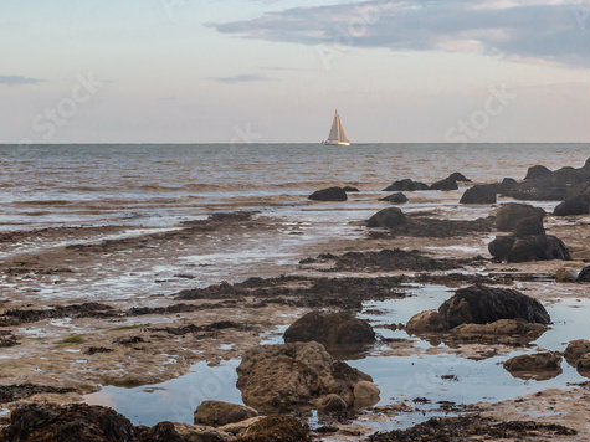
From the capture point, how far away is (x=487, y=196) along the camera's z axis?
4805 centimetres

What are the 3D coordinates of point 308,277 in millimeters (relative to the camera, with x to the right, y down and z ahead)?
(314, 1286, 20377)

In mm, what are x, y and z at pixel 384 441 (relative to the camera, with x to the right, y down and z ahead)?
(875, 2153, 8775)

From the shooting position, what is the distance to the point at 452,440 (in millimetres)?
8769

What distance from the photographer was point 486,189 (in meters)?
48.9

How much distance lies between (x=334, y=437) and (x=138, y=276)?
42.0 ft

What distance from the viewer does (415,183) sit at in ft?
206

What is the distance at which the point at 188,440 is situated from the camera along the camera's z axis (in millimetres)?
7945

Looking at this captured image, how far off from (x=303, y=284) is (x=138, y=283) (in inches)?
148

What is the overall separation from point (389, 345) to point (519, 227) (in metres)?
12.2

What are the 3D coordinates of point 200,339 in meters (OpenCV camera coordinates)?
(-1.45, 1.82, 13.75)

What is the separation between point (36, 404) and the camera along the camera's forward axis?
25.4 ft

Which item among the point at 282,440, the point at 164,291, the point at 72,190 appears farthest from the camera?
the point at 72,190

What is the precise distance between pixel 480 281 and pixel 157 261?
879 cm

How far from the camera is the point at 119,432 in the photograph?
7.40 metres

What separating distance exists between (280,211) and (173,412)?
107 ft

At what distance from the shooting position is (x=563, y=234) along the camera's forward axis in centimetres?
2964

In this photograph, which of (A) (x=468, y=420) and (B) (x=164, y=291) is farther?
(B) (x=164, y=291)

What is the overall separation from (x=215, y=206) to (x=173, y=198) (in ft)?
25.1

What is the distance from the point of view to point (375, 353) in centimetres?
1277

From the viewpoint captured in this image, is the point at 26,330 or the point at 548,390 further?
the point at 26,330

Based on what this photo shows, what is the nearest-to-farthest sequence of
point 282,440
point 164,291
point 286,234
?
point 282,440, point 164,291, point 286,234

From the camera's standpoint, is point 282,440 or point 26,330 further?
point 26,330
